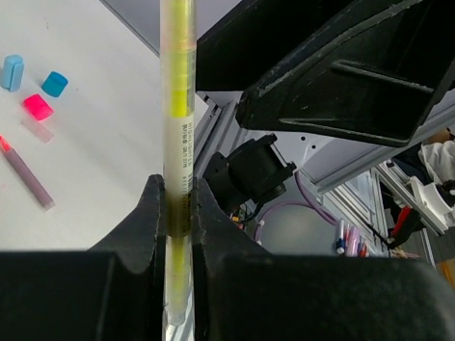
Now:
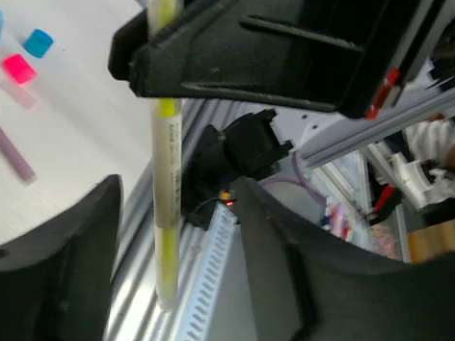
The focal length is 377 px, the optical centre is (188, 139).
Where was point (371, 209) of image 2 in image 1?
[390, 232]
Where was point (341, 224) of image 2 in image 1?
[358, 247]
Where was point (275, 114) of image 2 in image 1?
[276, 138]
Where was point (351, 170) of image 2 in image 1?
[366, 194]
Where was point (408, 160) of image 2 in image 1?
[426, 182]
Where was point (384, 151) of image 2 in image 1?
[401, 174]
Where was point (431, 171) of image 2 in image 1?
[451, 192]
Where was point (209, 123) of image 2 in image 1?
[217, 151]
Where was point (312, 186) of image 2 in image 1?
[325, 209]
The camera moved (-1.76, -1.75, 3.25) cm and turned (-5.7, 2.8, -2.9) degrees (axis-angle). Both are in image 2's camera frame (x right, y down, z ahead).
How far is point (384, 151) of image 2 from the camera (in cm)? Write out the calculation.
Same point in image 1: (401, 174)
Lens distortion: small
Without the rotation = (401, 174) rotated by (5.7, -2.8, 2.9) degrees = (375, 146)
Disparity in x = 375 - 384 = -9 px, too small to triangulate
Estimated depth: about 137.2 cm
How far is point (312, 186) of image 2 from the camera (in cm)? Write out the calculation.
Same point in image 1: (325, 209)
Lens distortion: small
Without the rotation = (325, 209) rotated by (5.7, -2.8, 2.9) degrees = (300, 176)
Disparity in x = 300 - 312 = -12 px
Pixels from centre = 300 - 188 = 112 px
Depth = (focal length * move right - pixels from centre * move ahead) / disparity = (377 * (-1.76) - 112 * 3.25) / (-12) = (-663.52 - 364) / (-12) = -1027.52 / (-12) = 85.6 cm
